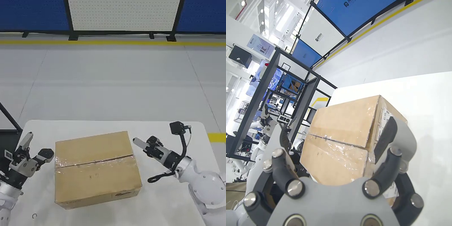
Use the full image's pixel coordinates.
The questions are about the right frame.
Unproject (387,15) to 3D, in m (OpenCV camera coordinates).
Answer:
(0.849, -1.717, 1.693)

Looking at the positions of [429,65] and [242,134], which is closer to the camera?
[242,134]

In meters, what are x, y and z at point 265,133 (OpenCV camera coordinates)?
(-0.288, 0.080, 0.396)

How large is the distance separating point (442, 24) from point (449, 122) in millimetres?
1376

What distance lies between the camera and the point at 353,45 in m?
2.18

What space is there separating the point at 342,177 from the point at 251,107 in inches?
29.16

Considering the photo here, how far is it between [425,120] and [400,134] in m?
0.27

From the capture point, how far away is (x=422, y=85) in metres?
0.31

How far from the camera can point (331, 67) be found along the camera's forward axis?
261.6cm

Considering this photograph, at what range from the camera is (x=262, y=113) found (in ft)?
1.23

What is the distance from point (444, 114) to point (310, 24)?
3023mm

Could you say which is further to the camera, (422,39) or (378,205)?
(422,39)

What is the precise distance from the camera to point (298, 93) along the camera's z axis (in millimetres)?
3186

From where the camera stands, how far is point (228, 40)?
2.58m

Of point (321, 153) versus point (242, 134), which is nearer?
point (321, 153)

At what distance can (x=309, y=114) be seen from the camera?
198.1 cm

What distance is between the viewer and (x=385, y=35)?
1.51 m

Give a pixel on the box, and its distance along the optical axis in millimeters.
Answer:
(341, 132), 276 millimeters
